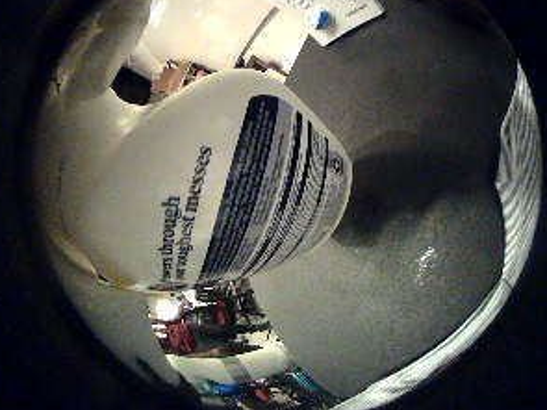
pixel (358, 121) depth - 12.7 centimetres
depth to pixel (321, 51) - 17.3 centimetres
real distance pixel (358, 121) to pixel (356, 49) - 15.5 centimetres
